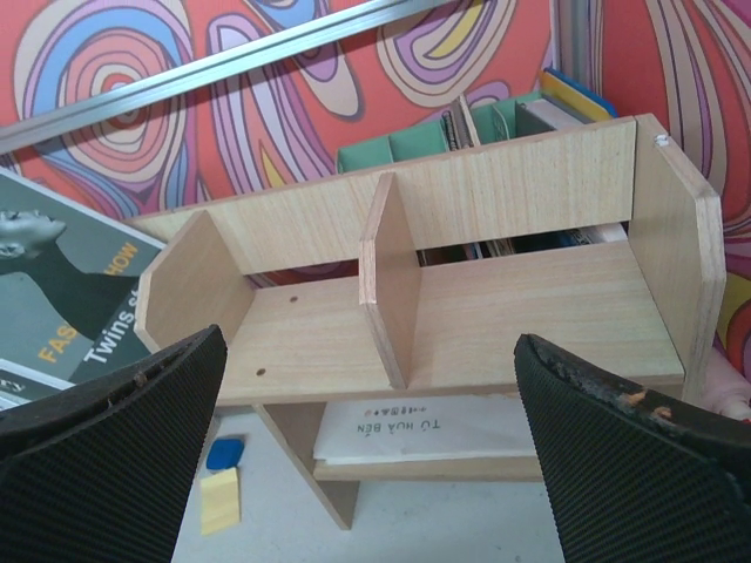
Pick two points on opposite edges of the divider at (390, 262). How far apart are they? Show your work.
True size ≈ 16.5 cm
Edges: (390, 173), (390, 382)
Size in the image = 382 - 173 = 209 px
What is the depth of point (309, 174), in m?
0.75
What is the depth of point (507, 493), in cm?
51.4
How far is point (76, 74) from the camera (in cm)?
63.6
